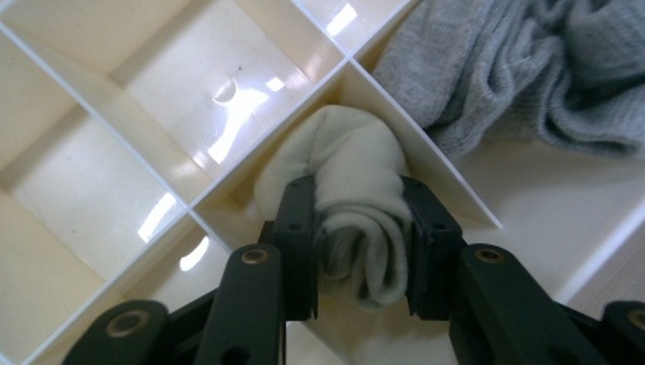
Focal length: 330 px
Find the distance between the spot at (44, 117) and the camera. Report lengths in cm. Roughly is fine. It's 11 cm away.
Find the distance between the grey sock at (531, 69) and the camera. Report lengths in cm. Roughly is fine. It's 7 cm away.
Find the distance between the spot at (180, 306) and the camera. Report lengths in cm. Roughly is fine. It's 13 cm away.
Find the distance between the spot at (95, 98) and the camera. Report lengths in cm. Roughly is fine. It's 9 cm away.
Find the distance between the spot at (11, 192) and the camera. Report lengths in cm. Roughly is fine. It's 12 cm away.
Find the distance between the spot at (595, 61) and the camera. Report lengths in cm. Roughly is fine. It's 7 cm away.
